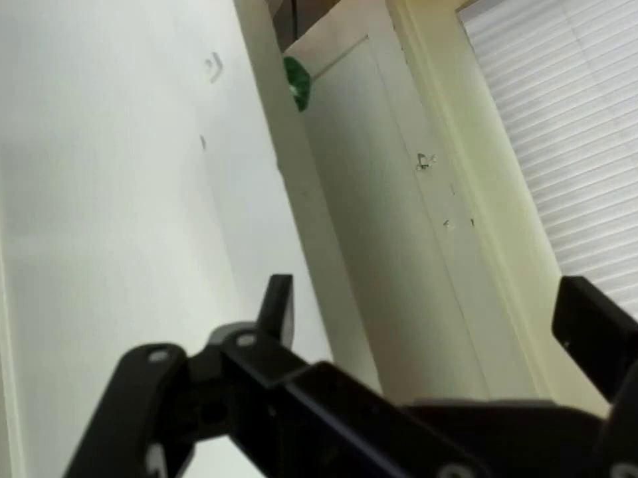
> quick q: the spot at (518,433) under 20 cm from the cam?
yes
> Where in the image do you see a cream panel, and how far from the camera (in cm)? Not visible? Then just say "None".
(392,213), 71 cm
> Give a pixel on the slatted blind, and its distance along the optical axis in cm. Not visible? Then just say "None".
(626,146), 73 cm
